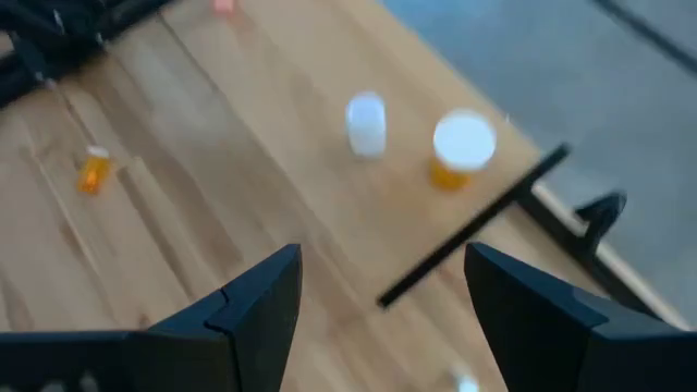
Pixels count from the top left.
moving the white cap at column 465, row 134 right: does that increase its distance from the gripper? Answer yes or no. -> Yes
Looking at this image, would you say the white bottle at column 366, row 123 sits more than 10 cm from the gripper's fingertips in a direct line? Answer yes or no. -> Yes
